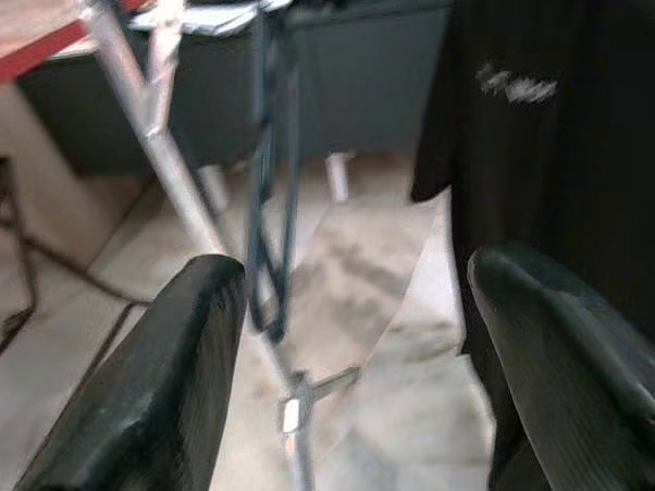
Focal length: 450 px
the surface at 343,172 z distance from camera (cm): 129.9
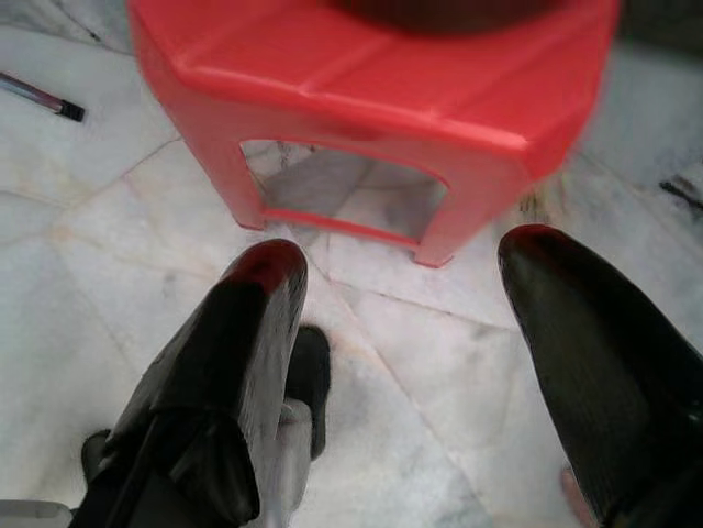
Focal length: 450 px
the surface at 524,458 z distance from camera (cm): 65.9
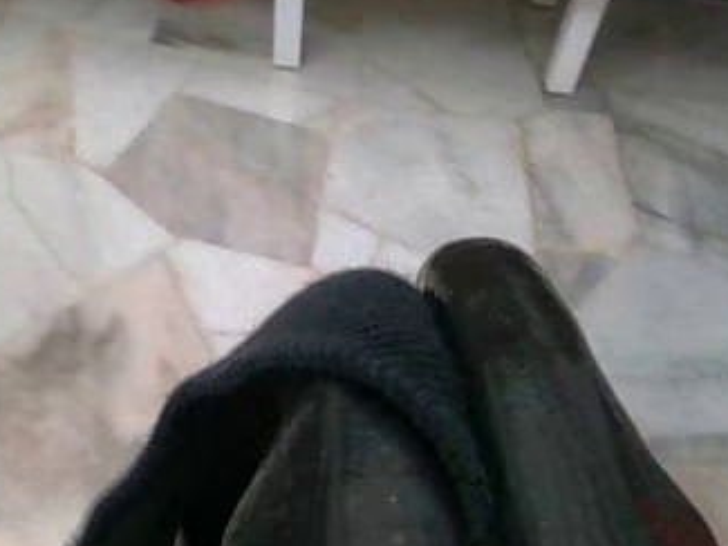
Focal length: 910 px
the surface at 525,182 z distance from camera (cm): 119.4
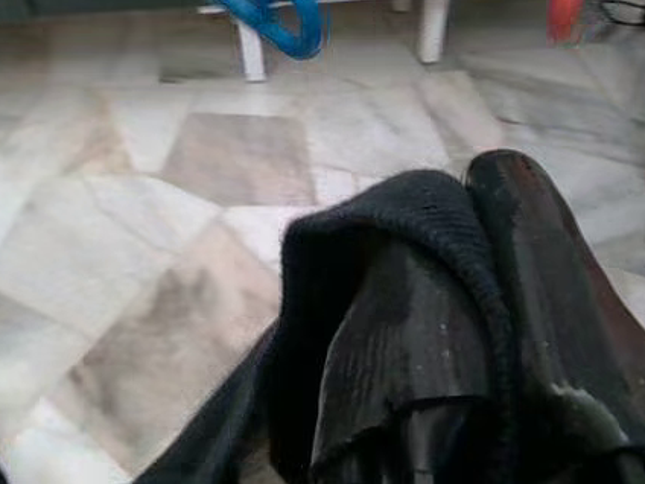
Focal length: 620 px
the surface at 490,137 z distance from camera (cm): 118.4
